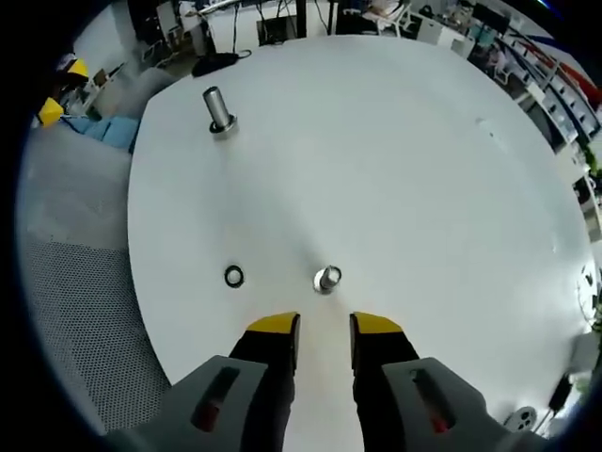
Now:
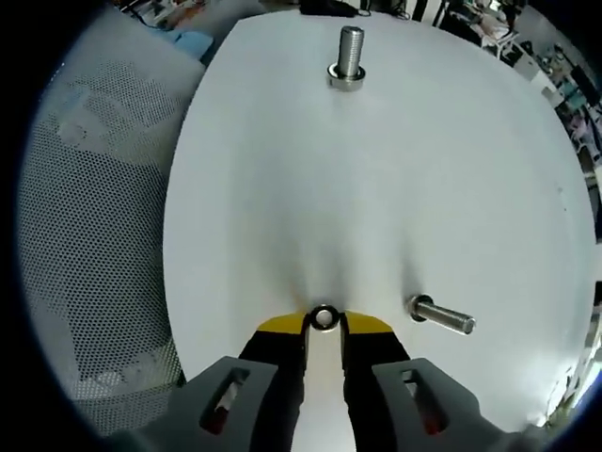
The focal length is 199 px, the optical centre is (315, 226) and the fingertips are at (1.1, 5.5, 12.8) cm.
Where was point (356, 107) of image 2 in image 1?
[236, 148]
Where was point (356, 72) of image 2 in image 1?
[227, 121]
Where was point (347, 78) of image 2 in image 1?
[225, 128]
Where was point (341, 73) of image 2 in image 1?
[219, 126]
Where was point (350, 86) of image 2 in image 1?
[228, 133]
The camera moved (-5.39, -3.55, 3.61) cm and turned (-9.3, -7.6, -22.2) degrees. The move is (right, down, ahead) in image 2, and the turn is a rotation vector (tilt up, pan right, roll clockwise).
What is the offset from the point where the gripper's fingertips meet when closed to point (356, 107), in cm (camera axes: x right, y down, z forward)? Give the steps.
In image 1: (236, 148)
Lens distortion: too large to triangulate
Depth by eye: about 15.2 cm
Right of the camera: about 3.6 cm
Down from the camera: about -10.5 cm
Offset = (right, down, depth) - fingertips = (3.6, -10.5, 15.2) - (1.1, 5.5, 12.8) = (2.5, -16.0, 2.4) cm
If I closed now, would that point be between the fingertips? no
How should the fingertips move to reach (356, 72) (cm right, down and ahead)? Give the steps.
In image 1: (227, 121)
Lens distortion: too large to triangulate
Depth by eye: about 13.8 cm
Right of the camera: about 3.7 cm
Down from the camera: about -13.8 cm
Offset = (right, down, depth) - fingertips = (3.7, -13.8, 13.8) - (1.1, 5.5, 12.8) = (2.6, -19.3, 1.0) cm
If I closed now, would that point be between the fingertips? no
